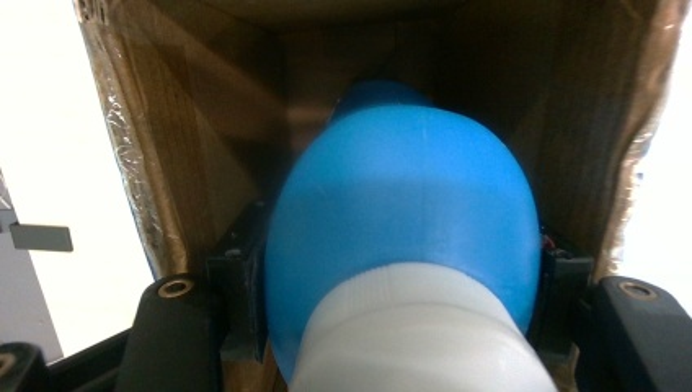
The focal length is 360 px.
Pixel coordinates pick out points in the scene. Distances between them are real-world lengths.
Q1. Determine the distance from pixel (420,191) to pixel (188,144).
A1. The distance is about 57 millimetres.

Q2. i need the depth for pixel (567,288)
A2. Its depth is about 71 millimetres.

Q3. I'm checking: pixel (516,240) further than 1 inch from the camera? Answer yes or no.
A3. yes

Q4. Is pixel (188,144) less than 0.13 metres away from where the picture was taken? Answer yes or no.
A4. yes

